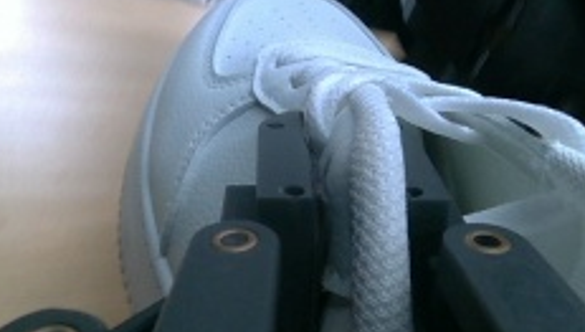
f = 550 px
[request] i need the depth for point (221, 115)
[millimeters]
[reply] 160 millimeters
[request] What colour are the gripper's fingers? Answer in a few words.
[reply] Black or dark grey
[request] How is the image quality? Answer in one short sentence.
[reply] The image is somewhat soft and low in resolution.
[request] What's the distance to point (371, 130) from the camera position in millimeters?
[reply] 99 millimeters
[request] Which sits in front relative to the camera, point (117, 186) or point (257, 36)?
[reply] point (257, 36)
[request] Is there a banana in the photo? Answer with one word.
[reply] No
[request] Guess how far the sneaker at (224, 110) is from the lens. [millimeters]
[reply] 162 millimeters
